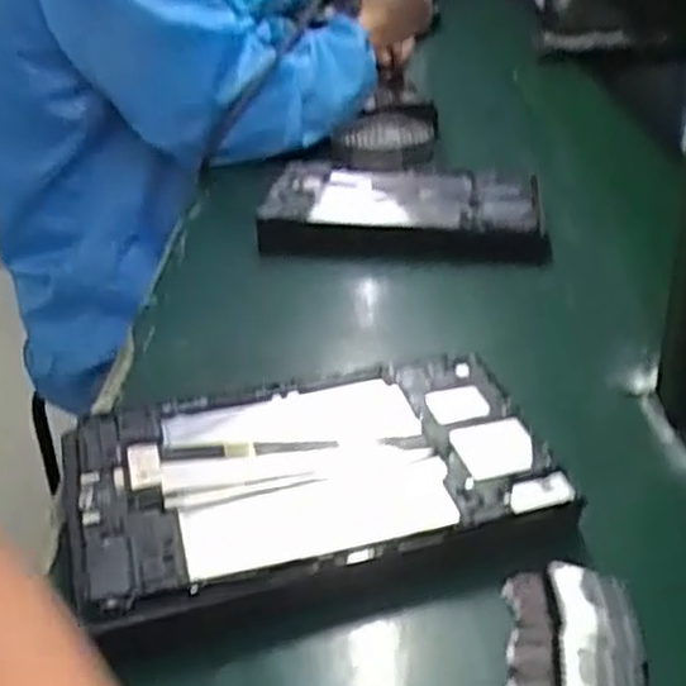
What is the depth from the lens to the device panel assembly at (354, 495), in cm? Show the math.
Opposite edges: (59, 544), (547, 446)
True span across the line of sight ≈ 27.1 cm
Apparent span = √((547 - 59)² + (544 - 446)²) = 498 px
Focal length ≈ 890 px
Distance from the camera = focal length × true span / apparent span = 890 × 27.1 / 498 = 48.4 cm
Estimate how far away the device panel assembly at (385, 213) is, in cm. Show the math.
Opposite edges: (258, 208), (543, 219)
True span across the line of sight ≈ 27.0 cm
Apparent span = √((543 - 258)² + (219 - 208)²) = 285 px
Distance from the camera = focal length × true span / apparent span = 890 × 27.0 / 285 = 84.3 cm
